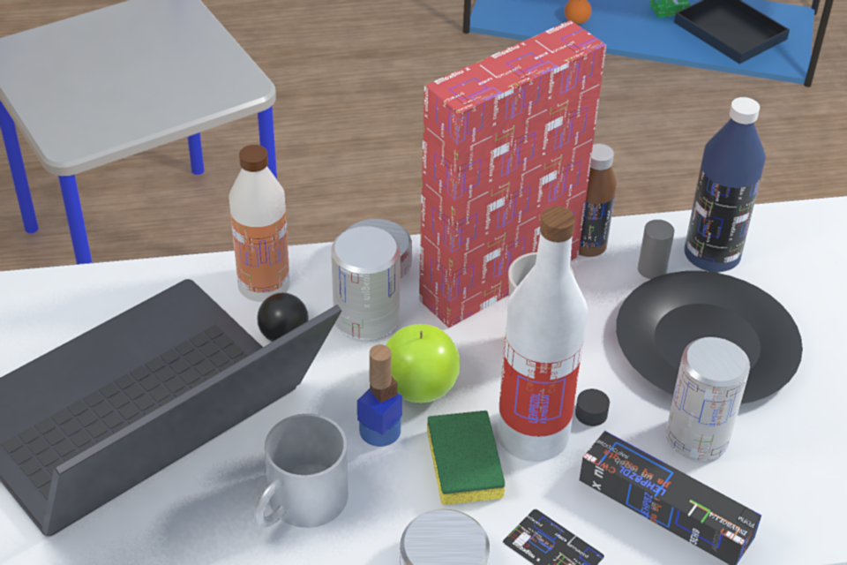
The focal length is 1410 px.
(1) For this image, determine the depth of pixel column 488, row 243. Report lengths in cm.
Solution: 152 cm
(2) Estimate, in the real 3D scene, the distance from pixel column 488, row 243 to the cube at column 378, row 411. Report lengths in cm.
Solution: 24 cm
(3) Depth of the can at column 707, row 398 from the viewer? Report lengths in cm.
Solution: 138 cm
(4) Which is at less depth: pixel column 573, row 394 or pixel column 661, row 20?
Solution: pixel column 573, row 394
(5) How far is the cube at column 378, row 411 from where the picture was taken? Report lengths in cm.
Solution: 141 cm
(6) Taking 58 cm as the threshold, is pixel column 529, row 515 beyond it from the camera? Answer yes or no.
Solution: yes
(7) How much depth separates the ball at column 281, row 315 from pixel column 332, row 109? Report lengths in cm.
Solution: 175 cm
